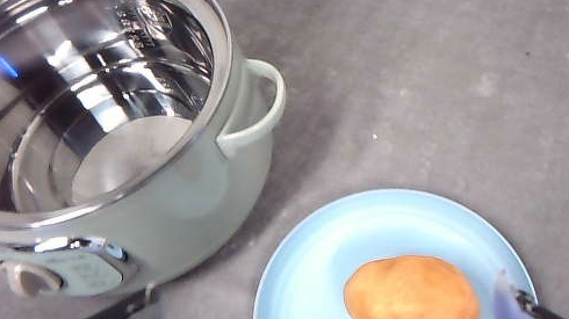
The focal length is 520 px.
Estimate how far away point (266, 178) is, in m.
0.465
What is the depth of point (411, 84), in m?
0.496
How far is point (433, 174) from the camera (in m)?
0.445
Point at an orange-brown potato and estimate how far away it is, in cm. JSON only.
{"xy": [410, 298], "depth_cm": 33.5}
